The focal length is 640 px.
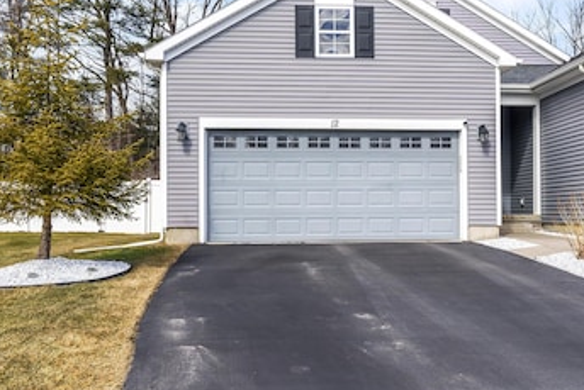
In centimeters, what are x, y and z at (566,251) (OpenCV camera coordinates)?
(487, 101, 1113)

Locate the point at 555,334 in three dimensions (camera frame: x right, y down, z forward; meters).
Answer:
(2.71, 1.43, 6.46)

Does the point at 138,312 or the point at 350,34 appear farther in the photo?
the point at 350,34

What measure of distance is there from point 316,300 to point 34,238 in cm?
1157

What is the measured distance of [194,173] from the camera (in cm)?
1346

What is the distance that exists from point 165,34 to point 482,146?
1736cm

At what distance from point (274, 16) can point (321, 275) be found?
6603 millimetres

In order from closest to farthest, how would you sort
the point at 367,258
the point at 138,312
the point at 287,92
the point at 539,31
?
the point at 138,312, the point at 367,258, the point at 287,92, the point at 539,31

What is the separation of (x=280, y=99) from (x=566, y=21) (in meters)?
23.6

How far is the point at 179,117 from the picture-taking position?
13.5m

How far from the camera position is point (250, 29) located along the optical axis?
1368cm

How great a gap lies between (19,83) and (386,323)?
6.27 metres

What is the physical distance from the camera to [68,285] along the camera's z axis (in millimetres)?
9023

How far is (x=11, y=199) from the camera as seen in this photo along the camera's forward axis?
953cm

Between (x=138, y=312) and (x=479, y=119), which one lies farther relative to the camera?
(x=479, y=119)

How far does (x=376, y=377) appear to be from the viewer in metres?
5.25

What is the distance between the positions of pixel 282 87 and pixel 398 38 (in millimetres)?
2749

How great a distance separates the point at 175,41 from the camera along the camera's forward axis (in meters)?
13.4

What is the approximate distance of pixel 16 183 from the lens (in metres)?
9.57

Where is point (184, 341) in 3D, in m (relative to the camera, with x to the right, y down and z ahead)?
(-1.02, 1.40, 6.32)

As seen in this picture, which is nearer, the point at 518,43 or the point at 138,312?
the point at 138,312

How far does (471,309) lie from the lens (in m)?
7.46

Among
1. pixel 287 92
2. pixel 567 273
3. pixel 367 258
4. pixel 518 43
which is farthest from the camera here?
pixel 518 43
